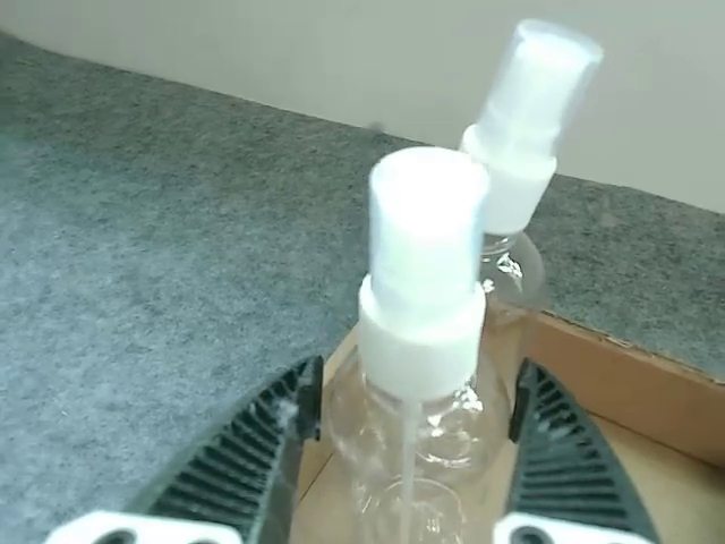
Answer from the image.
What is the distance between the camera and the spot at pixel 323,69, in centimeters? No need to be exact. 35
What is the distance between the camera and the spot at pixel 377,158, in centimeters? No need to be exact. 34
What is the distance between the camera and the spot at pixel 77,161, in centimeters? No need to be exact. 34
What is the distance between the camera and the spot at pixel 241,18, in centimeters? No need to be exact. 35
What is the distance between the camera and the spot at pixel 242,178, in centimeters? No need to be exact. 32
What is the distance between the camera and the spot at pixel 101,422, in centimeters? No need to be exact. 21
